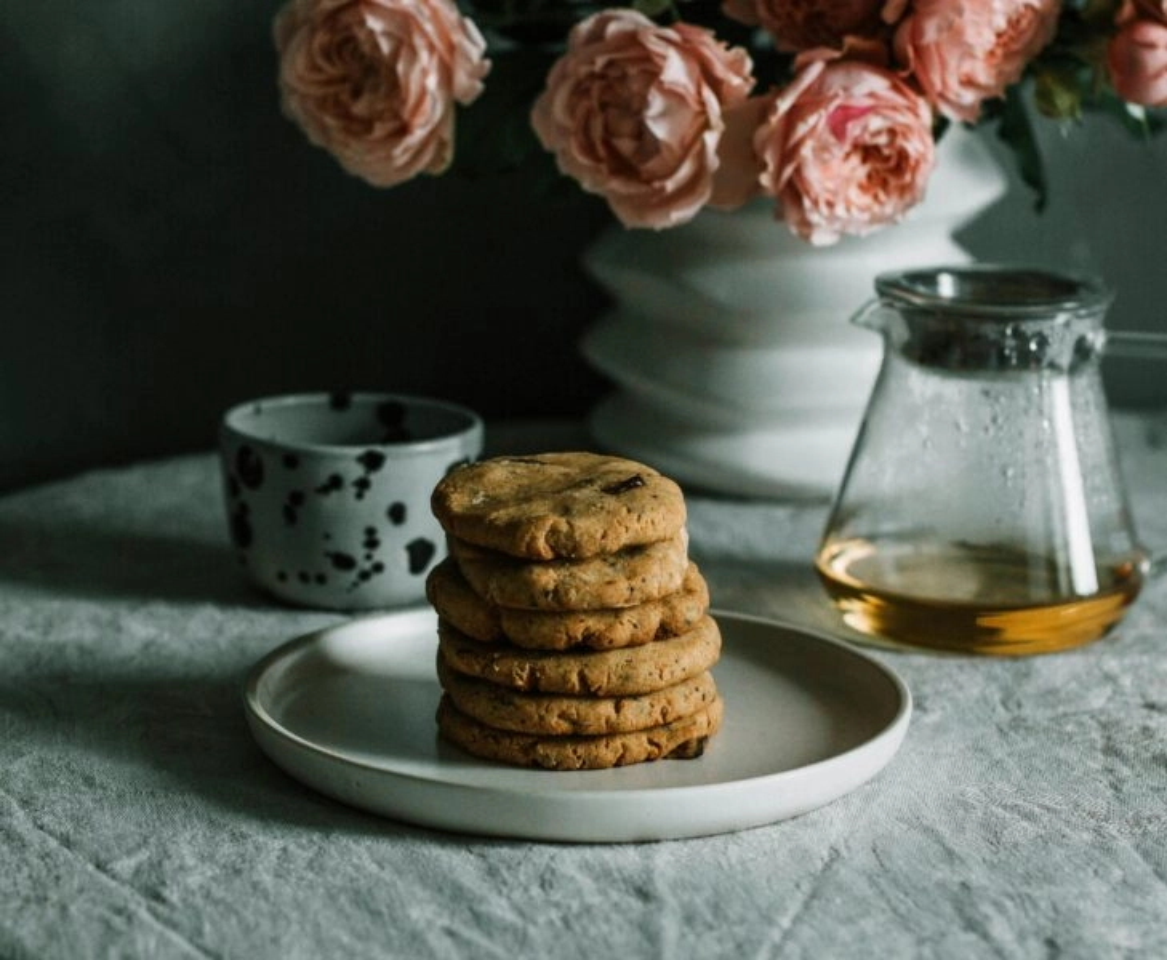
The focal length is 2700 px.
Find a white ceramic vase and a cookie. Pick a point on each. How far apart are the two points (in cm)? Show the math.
White ceramic vase: pixel (757, 336), depth ≈ 95.5 cm
Cookie: pixel (581, 746), depth ≈ 70.1 cm
Difference across the image ≈ 13.5 cm
Depth difference = 95.5 - 70.1 = 25.4 cm
Straight-line distance = √(difference across the image² + depth difference²) = √(13.5² + 25.4²) = 28.8 cm
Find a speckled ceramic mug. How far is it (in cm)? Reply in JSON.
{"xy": [341, 493], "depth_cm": 83.1}
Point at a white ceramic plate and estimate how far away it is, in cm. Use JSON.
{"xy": [428, 781], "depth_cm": 67.6}
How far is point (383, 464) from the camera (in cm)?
83.1
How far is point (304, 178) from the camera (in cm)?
106.3
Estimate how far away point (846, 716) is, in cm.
74.8
